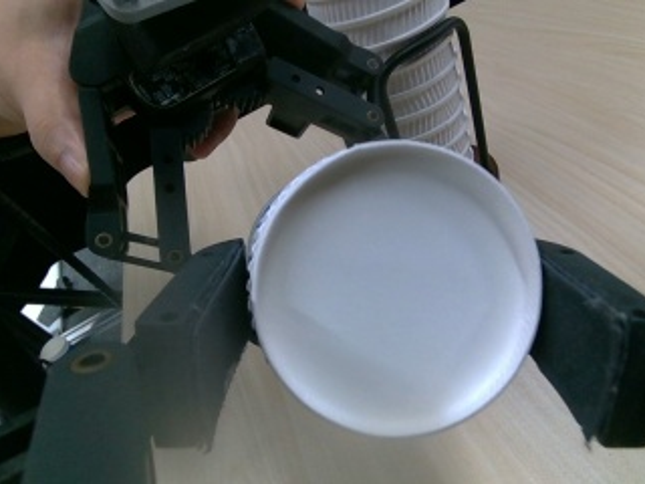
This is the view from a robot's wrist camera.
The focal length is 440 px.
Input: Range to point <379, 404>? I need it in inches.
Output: 3.1 in
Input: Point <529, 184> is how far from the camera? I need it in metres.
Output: 0.306 m
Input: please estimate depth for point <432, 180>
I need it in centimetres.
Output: 8.5 cm
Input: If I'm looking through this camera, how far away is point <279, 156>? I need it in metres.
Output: 0.468 m
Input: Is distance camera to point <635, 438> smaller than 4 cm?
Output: no
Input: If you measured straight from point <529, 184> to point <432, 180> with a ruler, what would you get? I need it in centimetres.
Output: 25.7 cm
